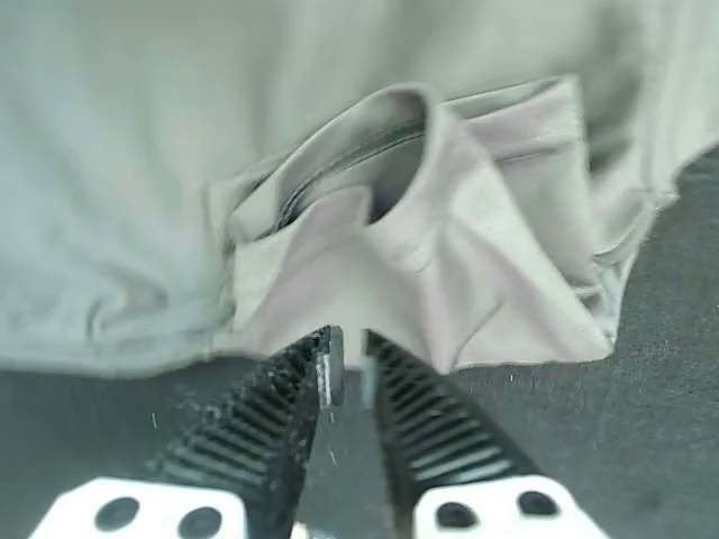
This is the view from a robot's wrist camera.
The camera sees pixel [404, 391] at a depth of 10.6 cm.
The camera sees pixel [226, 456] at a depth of 8.8 cm.
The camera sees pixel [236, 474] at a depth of 8.5 cm.
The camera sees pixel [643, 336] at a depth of 19.8 cm.
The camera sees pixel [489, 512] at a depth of 7.6 cm.
